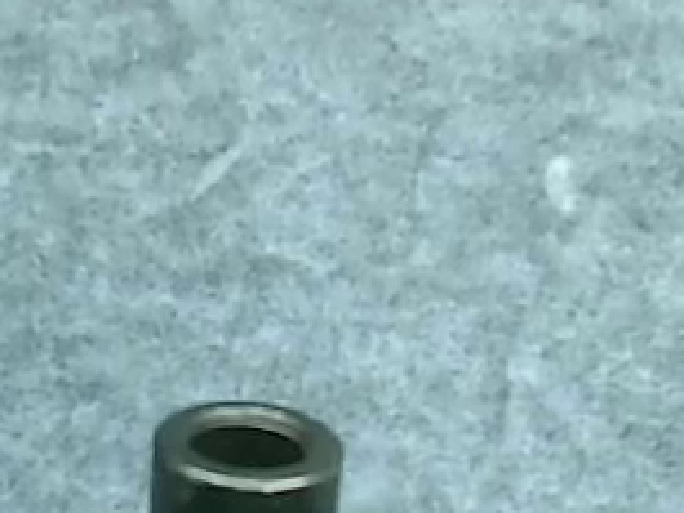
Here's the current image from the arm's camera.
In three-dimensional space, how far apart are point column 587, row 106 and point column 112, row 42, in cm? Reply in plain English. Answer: The real-world distance between point column 587, row 106 and point column 112, row 42 is approximately 7.6 cm.
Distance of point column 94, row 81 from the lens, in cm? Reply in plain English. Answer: Point column 94, row 81 sits 18.5 cm from the camera.
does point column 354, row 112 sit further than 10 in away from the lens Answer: No.
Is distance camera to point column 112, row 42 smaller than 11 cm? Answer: No.
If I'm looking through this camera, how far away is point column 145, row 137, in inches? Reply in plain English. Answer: Point column 145, row 137 appears at a camera distance of 7.2 in.
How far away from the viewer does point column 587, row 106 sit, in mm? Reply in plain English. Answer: From the viewpoint of this photo, point column 587, row 106 is 189 mm away.
